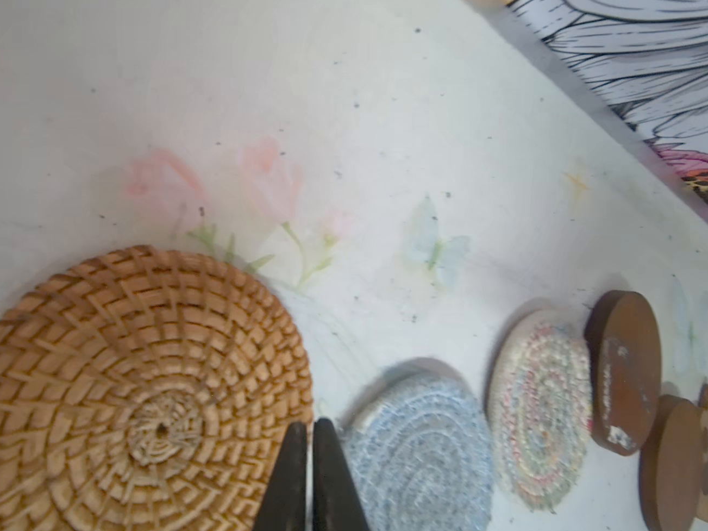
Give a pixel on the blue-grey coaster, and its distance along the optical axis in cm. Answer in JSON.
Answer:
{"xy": [419, 458], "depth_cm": 17.7}

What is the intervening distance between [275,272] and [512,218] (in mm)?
156

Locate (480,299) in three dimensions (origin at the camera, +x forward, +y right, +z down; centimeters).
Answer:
(21.2, 6.7, 1.6)

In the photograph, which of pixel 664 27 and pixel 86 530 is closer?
pixel 86 530

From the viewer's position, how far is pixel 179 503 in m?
0.12

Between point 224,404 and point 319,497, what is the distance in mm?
61

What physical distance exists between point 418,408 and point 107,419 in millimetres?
125

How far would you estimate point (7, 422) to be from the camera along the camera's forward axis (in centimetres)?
8.7

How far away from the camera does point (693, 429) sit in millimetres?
375

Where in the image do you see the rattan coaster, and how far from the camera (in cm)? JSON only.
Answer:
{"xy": [108, 406], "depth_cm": 10.1}

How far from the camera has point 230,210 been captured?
126 millimetres

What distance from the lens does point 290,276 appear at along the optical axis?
0.14 metres

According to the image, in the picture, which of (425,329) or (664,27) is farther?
(664,27)

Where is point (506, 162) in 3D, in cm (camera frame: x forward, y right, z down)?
(22.3, 8.7, -5.7)

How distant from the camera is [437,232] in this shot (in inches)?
7.47

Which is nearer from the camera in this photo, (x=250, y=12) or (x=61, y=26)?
(x=61, y=26)

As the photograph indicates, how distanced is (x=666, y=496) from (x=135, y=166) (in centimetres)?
43.9

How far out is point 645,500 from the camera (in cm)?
33.3

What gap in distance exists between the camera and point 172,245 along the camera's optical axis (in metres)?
0.12
